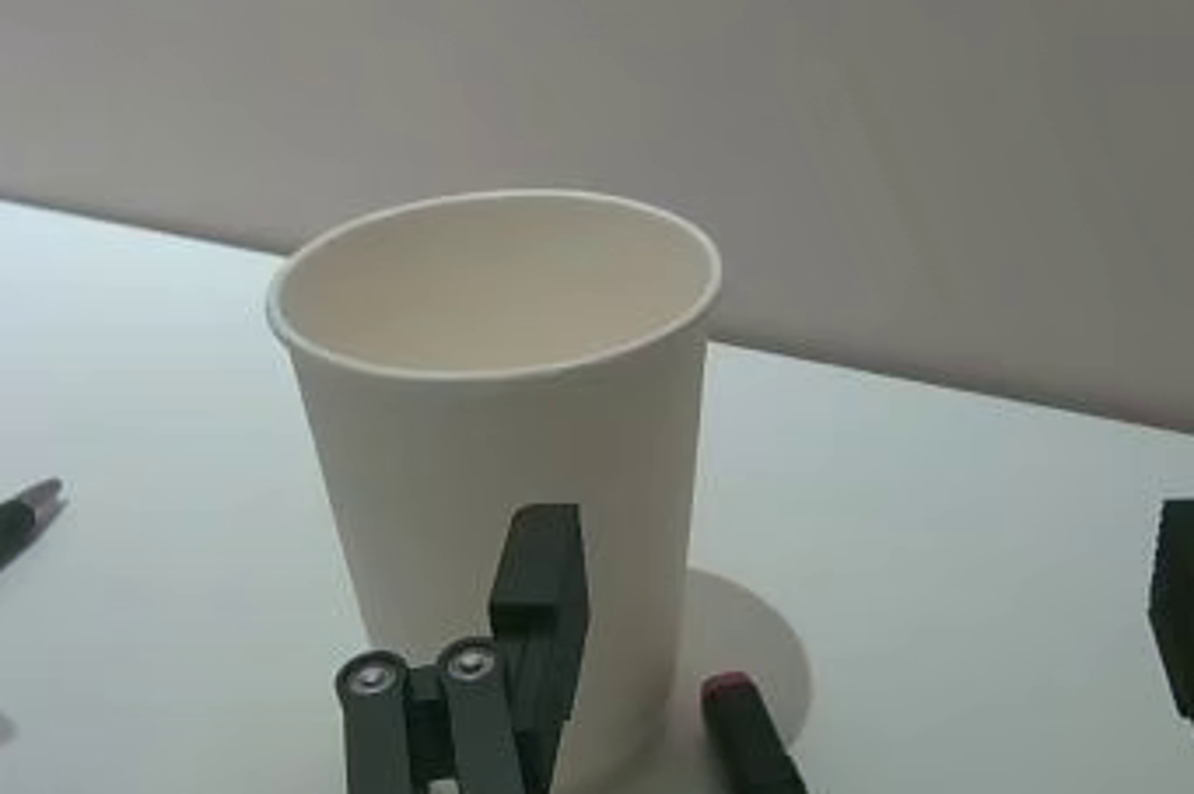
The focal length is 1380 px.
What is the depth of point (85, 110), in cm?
56.9
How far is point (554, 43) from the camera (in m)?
0.475
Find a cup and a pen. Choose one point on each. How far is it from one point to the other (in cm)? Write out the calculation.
Cup: pixel (463, 313), depth ~ 31.2 cm
Pen: pixel (26, 512), depth ~ 37.3 cm
Difference in the image plane ~ 14.6 cm
Depth difference = 37.3 - 31.2 = 6.1 cm
Straight-line distance = sqrt(difference in the image plane**2 + depth difference**2) = sqrt(14.6**2 + 6.1**2) = 15.8 cm
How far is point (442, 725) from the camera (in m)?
0.149
